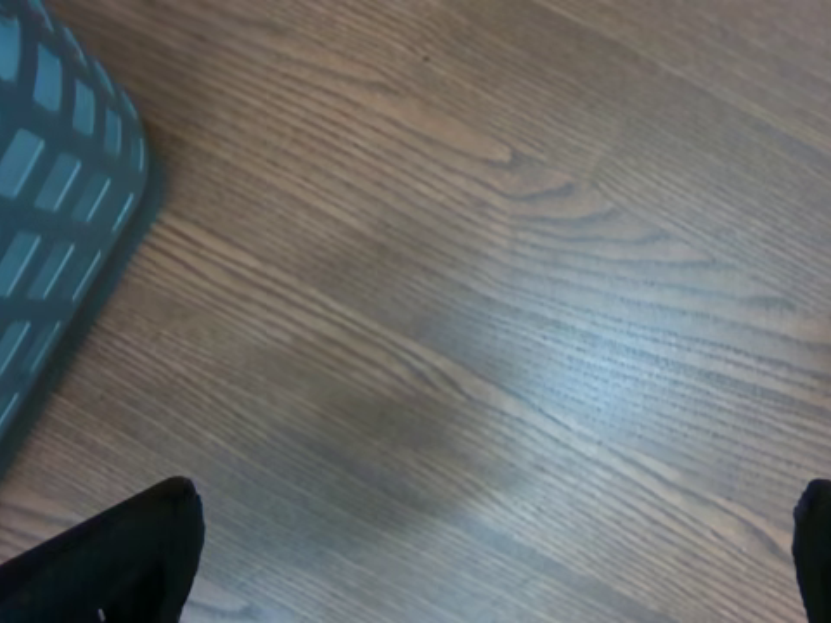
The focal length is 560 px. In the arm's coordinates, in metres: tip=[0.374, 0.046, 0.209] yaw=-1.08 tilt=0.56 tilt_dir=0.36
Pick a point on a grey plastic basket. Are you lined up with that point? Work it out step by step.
Grey plastic basket: at (47, 184)
Going straight down, the gripper lands at: (456, 414)
Error right in the picture ≈ -0.154 m
Error up in the picture ≈ 0.090 m
Picture right, in the arm's axes = (cos(yaw), sin(yaw)) = (cos(-1.08), sin(-1.08)) = (0.471, -0.882)
Picture up, in the arm's axes = (-sin(yaw), cos(yaw)) = (0.882, 0.471)
Move = error right · picture right + error up · picture up = -0.154 · (0.471, -0.882) + 0.090 · (0.882, 0.471) = (0.007, 0.178) m
New position = tip + move = (0.374, 0.046) + (0.007, 0.178) = (0.381, 0.224) m
Distance to move = √(0.007² + 0.178²) = 0.178 m
Lined up (within 0.02 m)? 0.178 ≥ 0.02, so no
